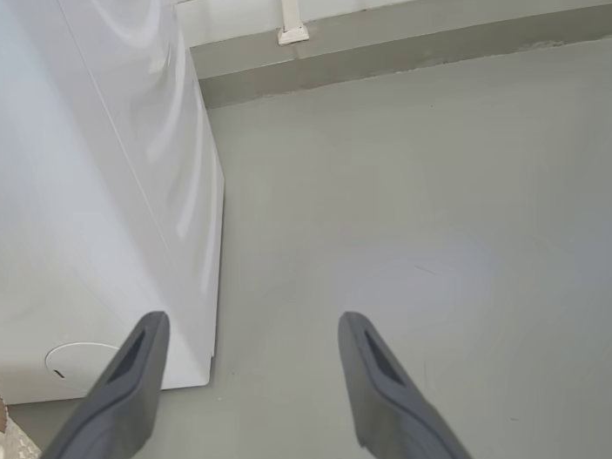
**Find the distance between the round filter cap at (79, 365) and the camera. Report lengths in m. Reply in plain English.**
The round filter cap at (79, 365) has a depth from the camera of 0.382 metres.

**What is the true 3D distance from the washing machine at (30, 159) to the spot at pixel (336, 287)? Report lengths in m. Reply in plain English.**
A string stretched from the washing machine at (30, 159) to the spot at pixel (336, 287) would measure 0.375 metres.

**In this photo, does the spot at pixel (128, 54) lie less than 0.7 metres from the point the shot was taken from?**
Yes.

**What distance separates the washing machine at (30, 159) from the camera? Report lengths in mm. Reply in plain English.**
The distance from the camera to the washing machine at (30, 159) is 232 millimetres.

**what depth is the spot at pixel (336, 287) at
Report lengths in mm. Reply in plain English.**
From the lens, the spot at pixel (336, 287) is about 531 millimetres away.

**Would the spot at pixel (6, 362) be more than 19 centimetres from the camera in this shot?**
Yes.

